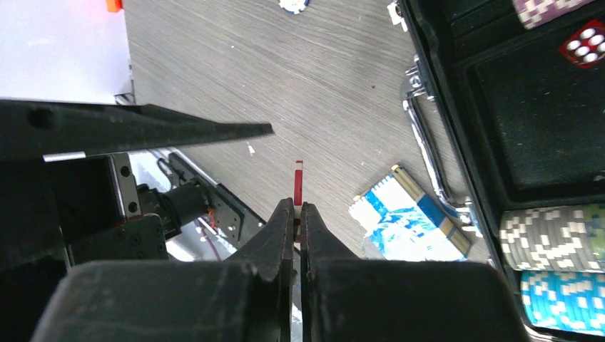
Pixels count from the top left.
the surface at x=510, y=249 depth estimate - 7.6 in
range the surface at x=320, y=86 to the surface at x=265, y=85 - 3.1 in
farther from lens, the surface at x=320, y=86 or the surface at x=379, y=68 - the surface at x=320, y=86
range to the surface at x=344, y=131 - 11.8 in
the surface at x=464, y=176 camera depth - 8.1 in
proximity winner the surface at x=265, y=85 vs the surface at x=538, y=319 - the surface at x=538, y=319
